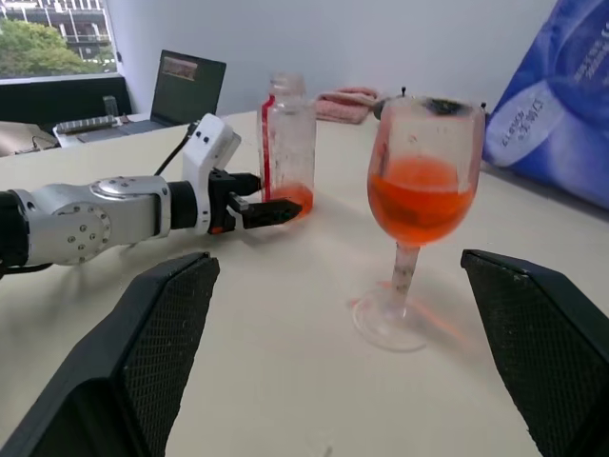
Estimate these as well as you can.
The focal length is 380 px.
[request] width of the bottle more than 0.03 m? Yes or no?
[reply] yes
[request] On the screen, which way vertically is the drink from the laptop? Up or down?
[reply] down
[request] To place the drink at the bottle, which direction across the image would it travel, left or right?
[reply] left
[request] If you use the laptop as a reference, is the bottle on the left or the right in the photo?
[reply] right
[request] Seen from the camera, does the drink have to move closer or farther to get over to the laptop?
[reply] farther
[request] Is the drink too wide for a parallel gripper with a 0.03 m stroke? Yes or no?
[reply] yes
